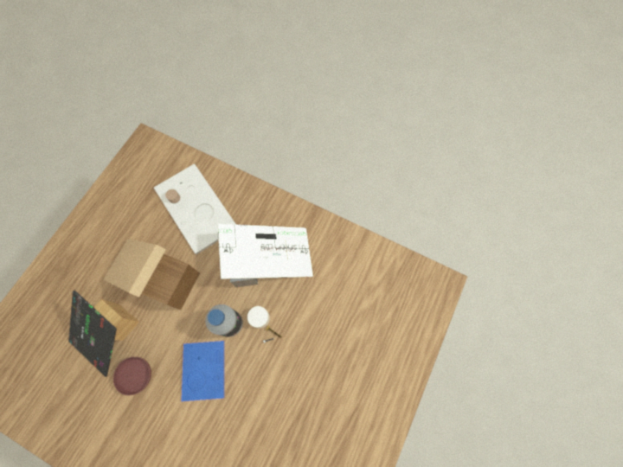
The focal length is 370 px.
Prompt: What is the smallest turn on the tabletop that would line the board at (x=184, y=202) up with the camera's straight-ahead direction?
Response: 35 degrees

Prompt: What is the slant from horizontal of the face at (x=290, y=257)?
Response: 28 degrees

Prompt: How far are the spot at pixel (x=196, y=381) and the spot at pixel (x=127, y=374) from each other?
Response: 5.8 inches

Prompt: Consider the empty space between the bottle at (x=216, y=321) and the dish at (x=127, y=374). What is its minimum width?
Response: 5.9 inches

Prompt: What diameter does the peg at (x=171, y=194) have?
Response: 1.1 inches

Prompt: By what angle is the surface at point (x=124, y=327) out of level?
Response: 90 degrees

